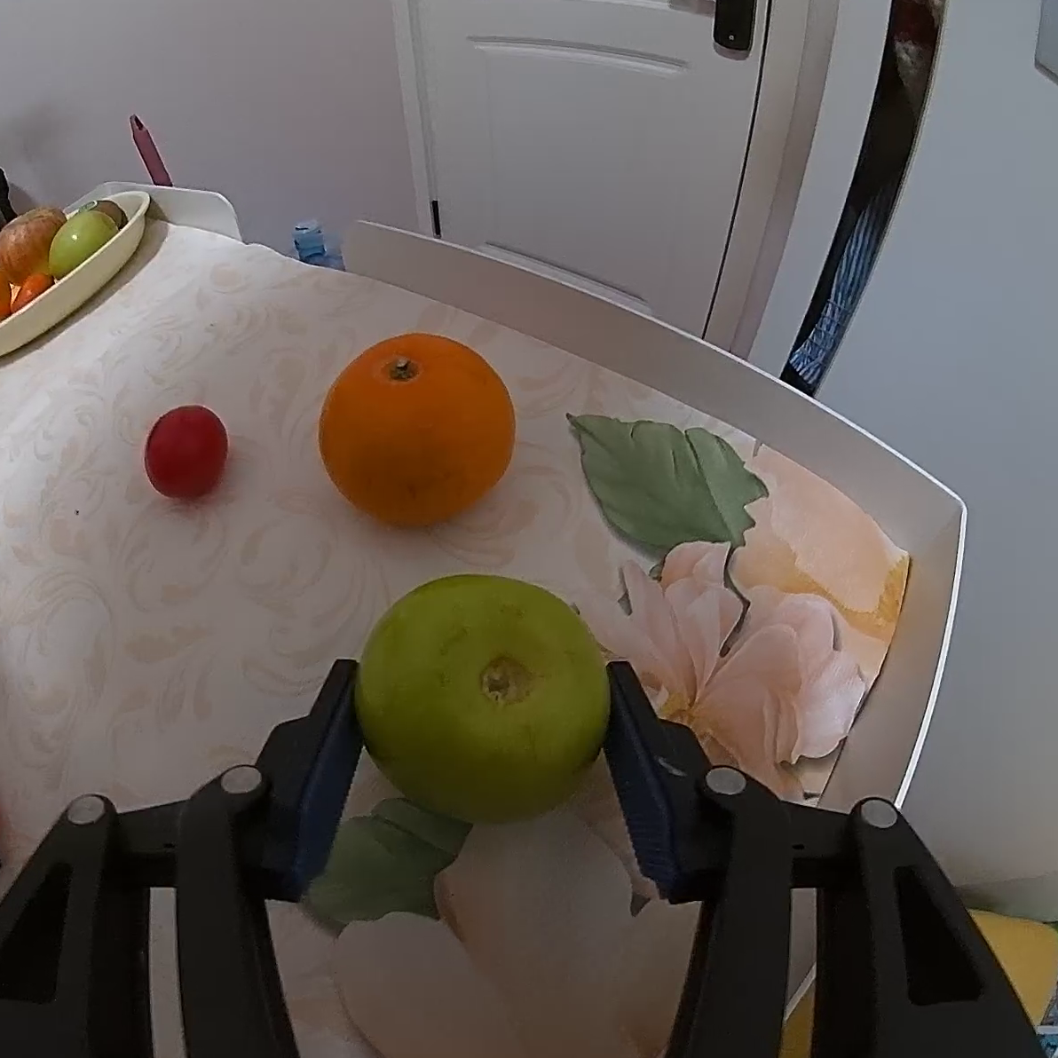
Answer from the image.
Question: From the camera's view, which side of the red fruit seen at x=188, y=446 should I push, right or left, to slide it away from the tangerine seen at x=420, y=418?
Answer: Right

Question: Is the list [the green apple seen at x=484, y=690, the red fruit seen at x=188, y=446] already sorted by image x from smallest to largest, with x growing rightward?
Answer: No

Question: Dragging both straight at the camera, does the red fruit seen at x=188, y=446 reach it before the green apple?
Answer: No

